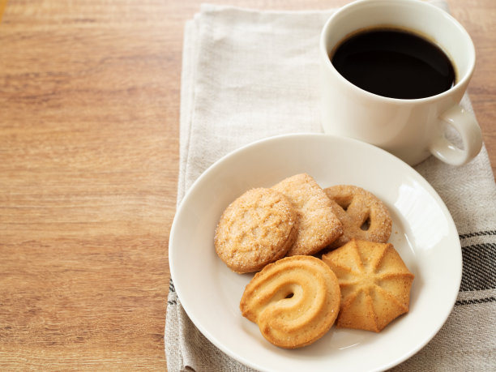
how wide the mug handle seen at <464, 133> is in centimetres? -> 3.1 cm
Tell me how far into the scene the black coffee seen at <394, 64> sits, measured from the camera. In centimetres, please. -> 44.1 cm
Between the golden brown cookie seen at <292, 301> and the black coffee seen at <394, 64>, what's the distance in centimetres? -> 15.5 cm
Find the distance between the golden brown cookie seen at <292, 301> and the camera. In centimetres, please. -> 38.1 cm
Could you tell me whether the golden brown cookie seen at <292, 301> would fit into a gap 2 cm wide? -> nope
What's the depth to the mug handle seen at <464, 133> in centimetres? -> 41.6 cm
